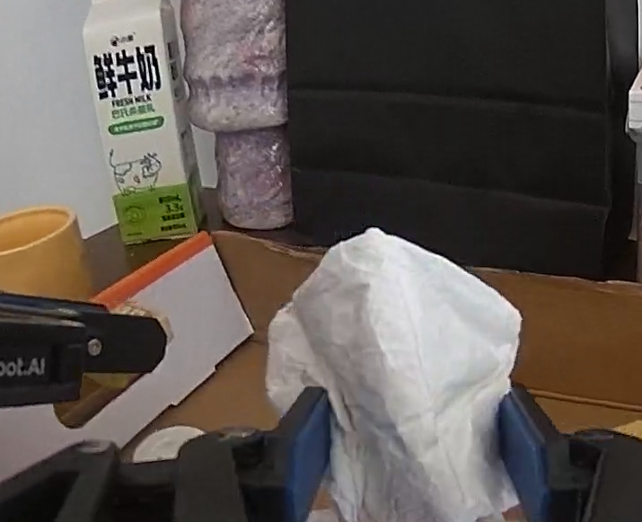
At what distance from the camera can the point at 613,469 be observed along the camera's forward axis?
0.080m

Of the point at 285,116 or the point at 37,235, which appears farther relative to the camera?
the point at 285,116

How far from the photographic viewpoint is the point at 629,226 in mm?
431

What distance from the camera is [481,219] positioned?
455 mm

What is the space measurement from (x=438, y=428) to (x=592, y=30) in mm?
322

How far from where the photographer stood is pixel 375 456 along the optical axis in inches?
4.89

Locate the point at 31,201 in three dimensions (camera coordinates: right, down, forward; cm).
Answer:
(-49.3, -9.6, 105.7)

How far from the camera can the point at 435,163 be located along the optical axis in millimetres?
465

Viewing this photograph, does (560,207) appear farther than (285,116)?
No

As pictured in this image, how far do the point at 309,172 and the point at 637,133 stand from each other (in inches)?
10.36

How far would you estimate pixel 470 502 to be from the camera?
0.381 feet

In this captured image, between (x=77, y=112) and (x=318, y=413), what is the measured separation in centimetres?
87.1

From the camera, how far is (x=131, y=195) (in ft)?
1.904

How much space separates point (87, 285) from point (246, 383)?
0.154 metres

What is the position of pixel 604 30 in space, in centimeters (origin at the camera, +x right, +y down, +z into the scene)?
(16.4, -13.7, 35.2)

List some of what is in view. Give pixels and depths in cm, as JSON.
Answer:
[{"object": "crumpled white tissue", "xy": [408, 388], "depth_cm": 12.1}]

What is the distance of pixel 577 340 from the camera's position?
302 millimetres

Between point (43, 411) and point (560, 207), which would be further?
point (560, 207)
